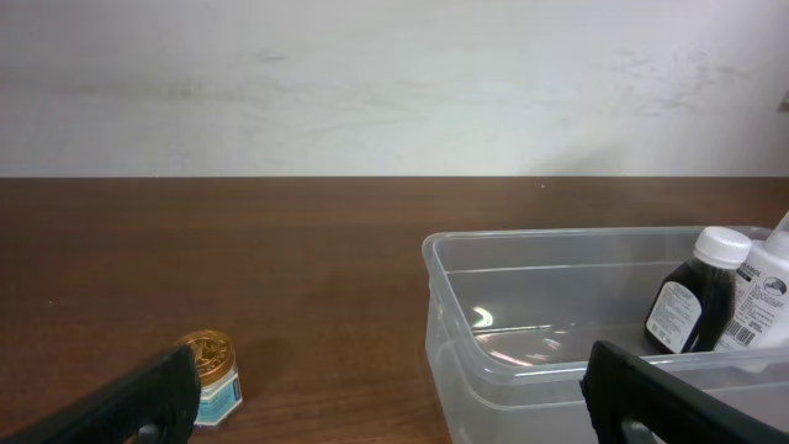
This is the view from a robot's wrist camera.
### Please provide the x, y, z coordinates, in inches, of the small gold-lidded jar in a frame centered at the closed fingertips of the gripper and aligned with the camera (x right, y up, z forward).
[-4.5, -1.7, 6.1]

